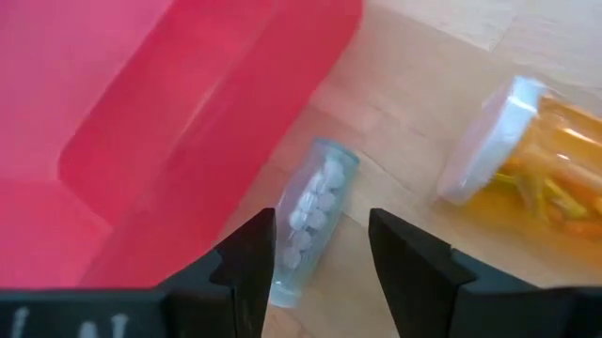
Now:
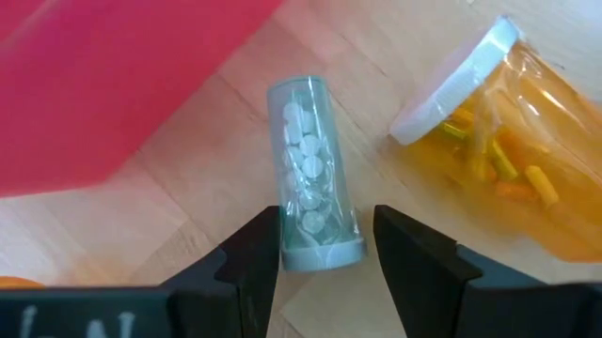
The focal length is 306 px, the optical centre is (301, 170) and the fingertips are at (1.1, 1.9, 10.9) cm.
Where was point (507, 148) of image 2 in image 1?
[565, 187]
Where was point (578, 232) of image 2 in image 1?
out of view
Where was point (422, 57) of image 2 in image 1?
[457, 112]
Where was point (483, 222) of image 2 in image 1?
[562, 264]
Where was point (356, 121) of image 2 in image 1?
[405, 183]
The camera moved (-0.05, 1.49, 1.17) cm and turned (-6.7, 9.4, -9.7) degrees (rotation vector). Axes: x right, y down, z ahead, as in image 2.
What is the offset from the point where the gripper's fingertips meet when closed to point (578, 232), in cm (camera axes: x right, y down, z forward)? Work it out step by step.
Match in image 1: out of view, so can't triangulate
Depth ≈ 9.4 cm
Right of the camera = (x − centre x) × depth / focal length = (578 − 301) × 9.4 / 306 = 8.5 cm
Down from the camera = (y − centre y) × depth / focal length = (232 − 170) × 9.4 / 306 = 1.9 cm
Offset = (right, down, depth) − fingertips = (8.5, 1.9, 9.4) − (1.1, 1.9, 10.9) = (7.4, 0.0, -1.5) cm
Is that point where the fingertips would close? no
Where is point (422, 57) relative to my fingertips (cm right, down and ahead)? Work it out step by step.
Match in image 1: (457, 112)
Lens distortion: small
Corrected for the turn = (457, 112) rotated by (6.7, -9.4, 9.7) degrees = (411, 102)
Disparity in y = 102 − 57 = 45 px
Pixels from centre = 102 − 170 = -68 px
Depth = (focal length × move down − pixels from centre × move ahead) / disparity = (306 × 1.49 − (-68) × 1.17) / 45 = (455.94 − (-79.56)) / 45 = 535.5 / 45 = 11.9 cm
Right of the camera = (x − centre x) × depth / focal length = (422 − 301) × 11.9 / 306 = 4.7 cm
Down from the camera = (y − centre y) × depth / focal length = (57 − 170) × 11.9 / 306 = -4.4 cm
Offset = (right, down, depth) − fingertips = (4.7, -4.4, 11.9) − (1.1, 1.9, 10.9) = (3.6, -6.3, 1.0) cm
Is that point where the fingertips would close? no
